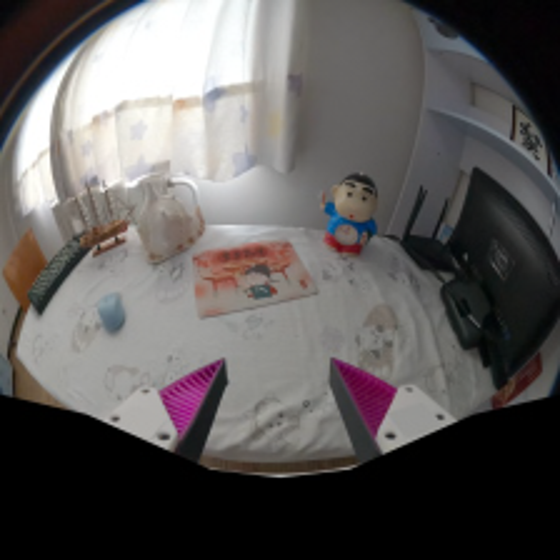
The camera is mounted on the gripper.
the flat book at (x=251, y=273) depth estimate (cm) = 50.2
Distance (the whitish bag at (x=168, y=221), the table at (x=401, y=338)) (cm) = 59.1
the whitish bag at (x=168, y=221) or point (x=283, y=463) farther away = whitish bag at (x=168, y=221)
viewer distance to the table at (x=401, y=338) (cm) = 41.1
the cartoon doll at (x=351, y=216) z-depth (cm) = 48.5
